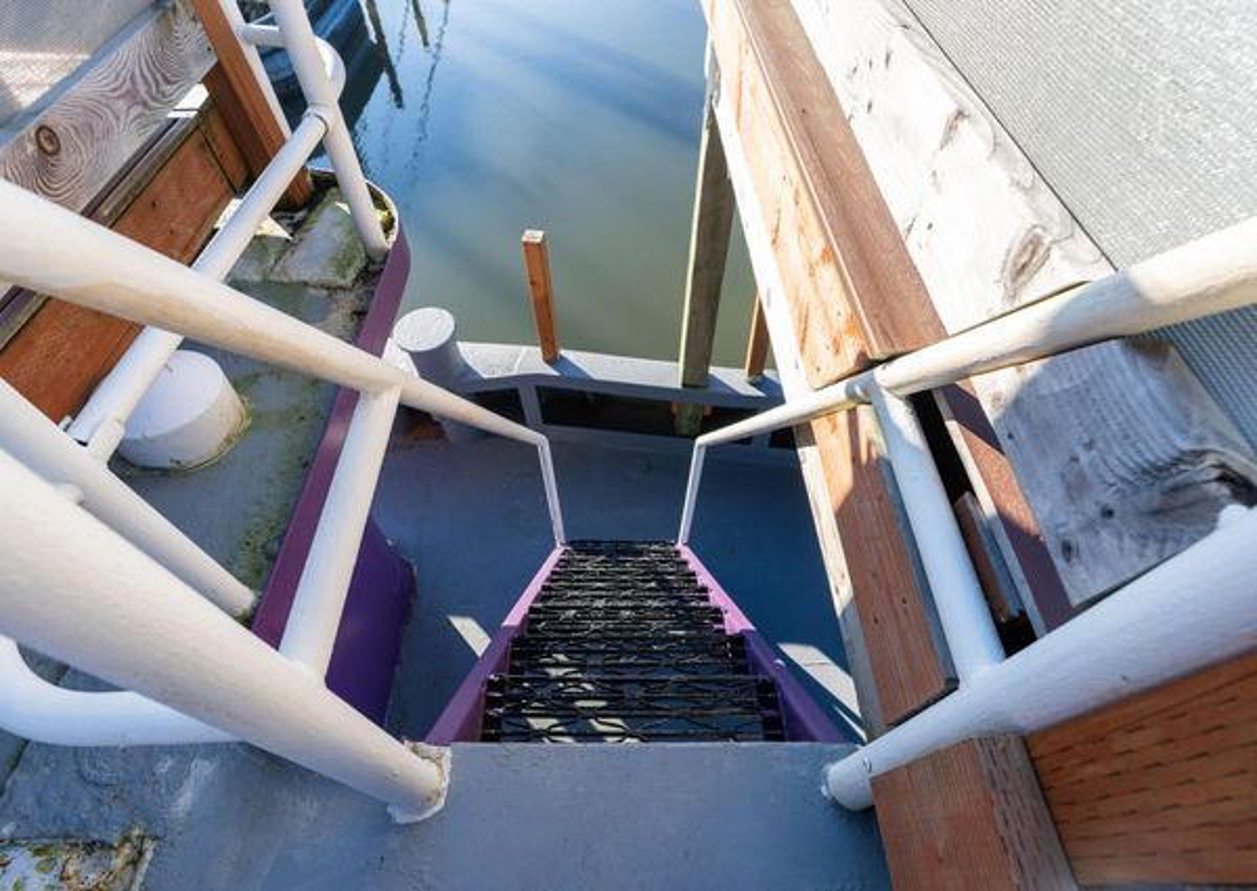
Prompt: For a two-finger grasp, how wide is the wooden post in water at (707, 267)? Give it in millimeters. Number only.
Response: 183

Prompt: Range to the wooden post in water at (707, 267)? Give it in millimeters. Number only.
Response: 4179

